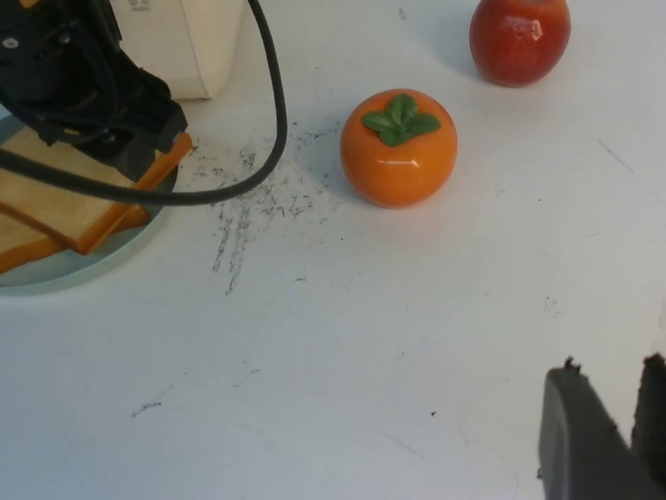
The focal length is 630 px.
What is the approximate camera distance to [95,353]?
1.319 feet

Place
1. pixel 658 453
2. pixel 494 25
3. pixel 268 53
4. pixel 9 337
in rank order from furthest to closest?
pixel 268 53
pixel 494 25
pixel 9 337
pixel 658 453

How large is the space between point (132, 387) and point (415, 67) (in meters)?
0.368

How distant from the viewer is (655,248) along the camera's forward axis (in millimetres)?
432

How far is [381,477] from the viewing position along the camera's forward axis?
1.127 feet

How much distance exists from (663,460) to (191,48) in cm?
45.3

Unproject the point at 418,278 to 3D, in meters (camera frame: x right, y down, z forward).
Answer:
(0.058, 0.019, 0.427)

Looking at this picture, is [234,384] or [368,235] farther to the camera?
[368,235]

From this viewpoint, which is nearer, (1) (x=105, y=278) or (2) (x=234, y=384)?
(2) (x=234, y=384)

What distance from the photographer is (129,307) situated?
16.63 inches

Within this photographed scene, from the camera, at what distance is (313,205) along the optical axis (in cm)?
47.4

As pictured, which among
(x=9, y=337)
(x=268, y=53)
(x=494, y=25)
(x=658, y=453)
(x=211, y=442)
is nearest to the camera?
(x=658, y=453)

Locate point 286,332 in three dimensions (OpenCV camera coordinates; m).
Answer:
(-0.030, 0.053, 0.404)

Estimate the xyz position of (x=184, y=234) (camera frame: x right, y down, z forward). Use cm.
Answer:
(-10.7, -1.1, 46.0)

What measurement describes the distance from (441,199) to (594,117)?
163 millimetres

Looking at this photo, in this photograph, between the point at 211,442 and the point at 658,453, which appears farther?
the point at 211,442

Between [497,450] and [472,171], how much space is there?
0.729ft

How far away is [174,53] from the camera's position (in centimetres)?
48.9

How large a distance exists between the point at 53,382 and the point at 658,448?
0.363 meters

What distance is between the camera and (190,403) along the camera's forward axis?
14.86 inches

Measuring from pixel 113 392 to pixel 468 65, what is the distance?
0.405m

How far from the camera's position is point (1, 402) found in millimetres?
385

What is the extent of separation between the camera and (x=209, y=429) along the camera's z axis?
366 mm
